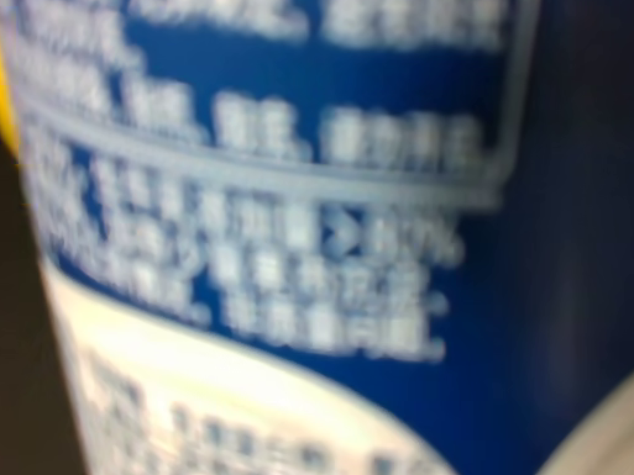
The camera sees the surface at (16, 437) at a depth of 32.7 cm.
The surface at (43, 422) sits 32.9 cm from the camera.
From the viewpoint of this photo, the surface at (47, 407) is 33.0 cm away.
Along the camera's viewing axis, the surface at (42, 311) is 33.8 cm out.
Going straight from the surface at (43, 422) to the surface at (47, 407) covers 0.6 cm.
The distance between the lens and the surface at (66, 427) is 32.8 cm.
